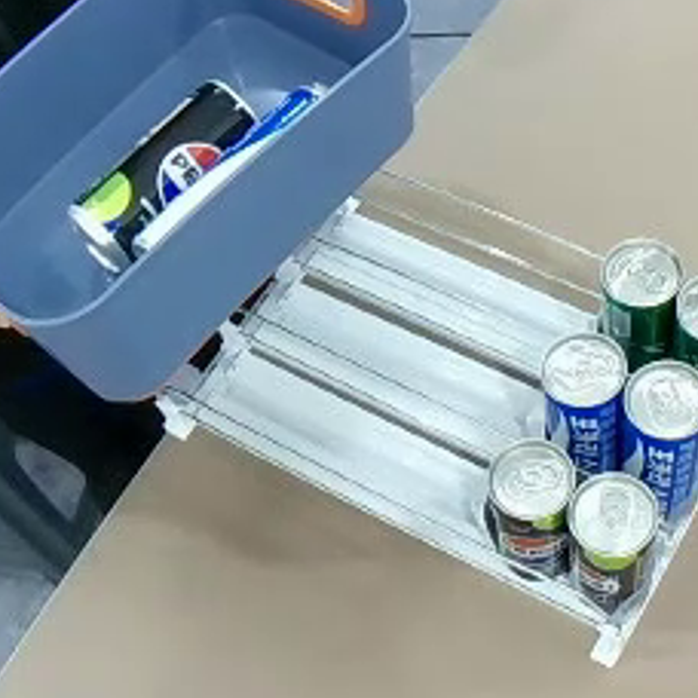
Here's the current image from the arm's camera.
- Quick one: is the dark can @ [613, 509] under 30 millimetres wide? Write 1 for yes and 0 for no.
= 0
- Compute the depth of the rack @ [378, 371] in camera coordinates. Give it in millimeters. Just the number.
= 817
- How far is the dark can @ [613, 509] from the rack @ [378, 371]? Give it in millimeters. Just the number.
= 263
